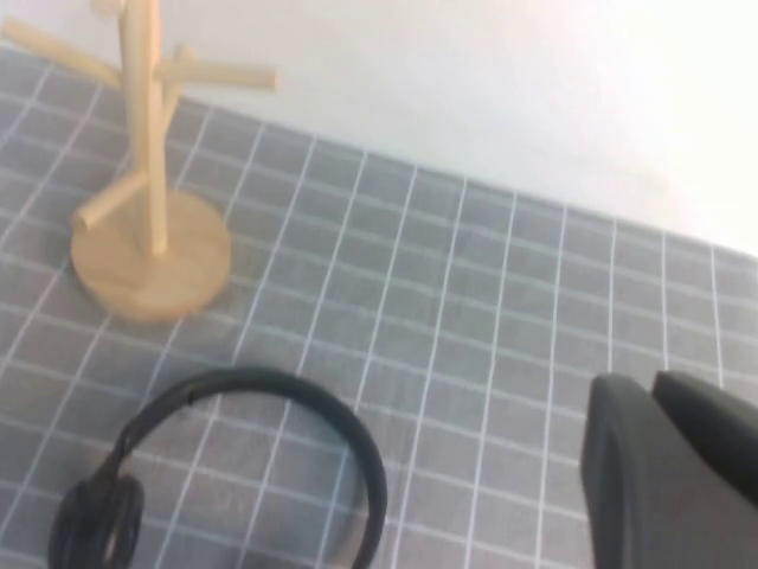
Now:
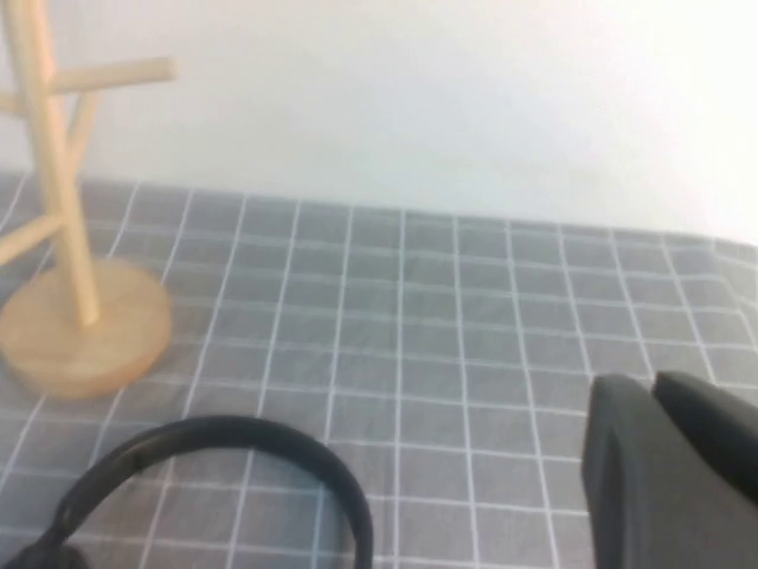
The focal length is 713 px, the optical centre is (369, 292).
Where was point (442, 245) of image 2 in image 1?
[496, 224]
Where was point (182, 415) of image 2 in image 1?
[233, 357]
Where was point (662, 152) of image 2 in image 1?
[734, 173]
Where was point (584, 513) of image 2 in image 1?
[575, 515]
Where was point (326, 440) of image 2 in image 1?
[357, 404]
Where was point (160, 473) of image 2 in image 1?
[208, 407]
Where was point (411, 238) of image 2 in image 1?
[468, 211]
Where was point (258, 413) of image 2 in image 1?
[300, 367]
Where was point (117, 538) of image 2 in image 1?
[165, 462]
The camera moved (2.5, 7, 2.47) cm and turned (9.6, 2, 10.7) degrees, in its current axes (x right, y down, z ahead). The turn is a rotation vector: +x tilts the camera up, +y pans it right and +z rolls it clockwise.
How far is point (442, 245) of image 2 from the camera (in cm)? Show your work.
Same point in image 1: (496, 224)
Lens distortion: small
Without the rotation = (496, 224) rotated by (-9.6, -2, -10.7) degrees = (466, 323)
Shift in y = 323 − 245 = 78 px
Pixels from centre = 323 − 292 = 31 px
Depth = (focal length × move down − pixels from centre × move ahead) / shift = (713 × 7 − 31 × 2.47) / 78 = (4991 − 76.57) / 78 = 4914.43 / 78 = 63.0 cm
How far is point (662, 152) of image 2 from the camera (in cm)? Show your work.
Same point in image 1: (734, 173)
Lens distortion: small
Without the rotation = (734, 173) rotated by (-9.6, -2, -10.7) degrees = (680, 233)
Shift in y = 233 − 152 = 81 px
Pixels from centre = 233 − 292 = -59 px
Depth = (focal length × move down − pixels from centre × move ahead) / shift = (713 × 7 − (-59) × 2.47) / 81 = (4991 − (-145.73)) / 81 = 5136.73 / 81 = 63.4 cm
